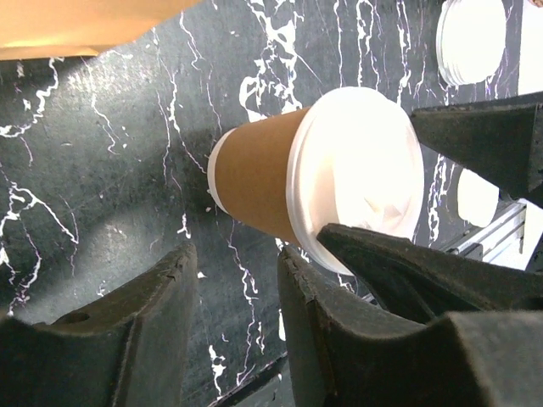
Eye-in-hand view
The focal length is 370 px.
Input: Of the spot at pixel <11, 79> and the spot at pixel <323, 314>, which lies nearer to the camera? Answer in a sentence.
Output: Of the spot at pixel <11, 79> and the spot at pixel <323, 314>, the one in front from the camera's view is the spot at pixel <323, 314>.
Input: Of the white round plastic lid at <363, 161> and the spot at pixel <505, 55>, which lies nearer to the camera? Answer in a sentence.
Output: Of the white round plastic lid at <363, 161> and the spot at pixel <505, 55>, the one in front from the camera's view is the white round plastic lid at <363, 161>.
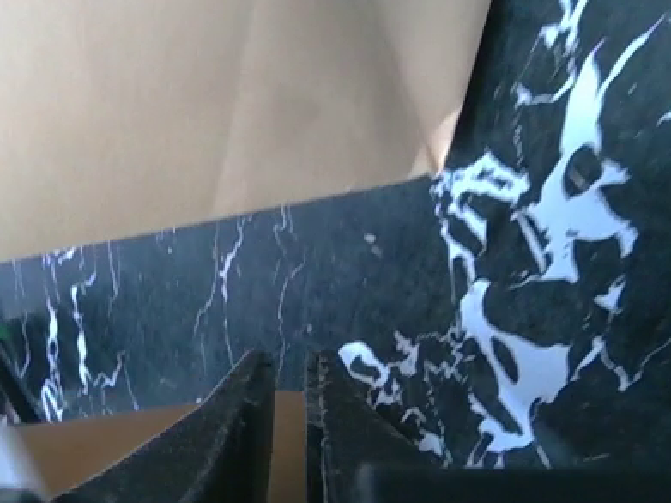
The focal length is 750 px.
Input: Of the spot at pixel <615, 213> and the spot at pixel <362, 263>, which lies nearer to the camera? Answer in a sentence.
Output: Of the spot at pixel <615, 213> and the spot at pixel <362, 263>, the one in front from the camera's view is the spot at pixel <615, 213>.
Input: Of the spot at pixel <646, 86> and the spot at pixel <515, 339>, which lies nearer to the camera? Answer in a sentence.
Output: Of the spot at pixel <646, 86> and the spot at pixel <515, 339>, the one in front from the camera's view is the spot at pixel <646, 86>.
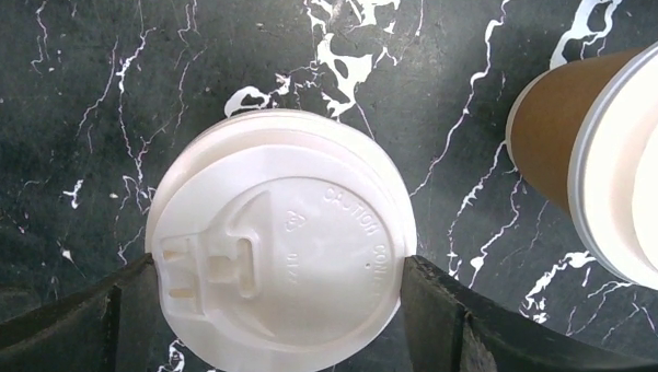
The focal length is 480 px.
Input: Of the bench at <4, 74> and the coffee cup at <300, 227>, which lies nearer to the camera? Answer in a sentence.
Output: Of the bench at <4, 74> and the coffee cup at <300, 227>, the one in front from the camera's view is the coffee cup.
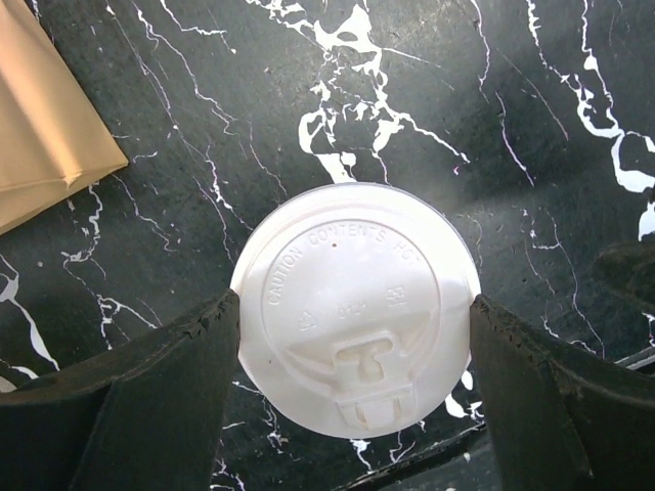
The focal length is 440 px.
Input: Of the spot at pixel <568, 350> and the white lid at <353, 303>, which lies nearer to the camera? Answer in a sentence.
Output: Of the spot at pixel <568, 350> and the white lid at <353, 303>, the one in front from the camera's view is the spot at pixel <568, 350>.
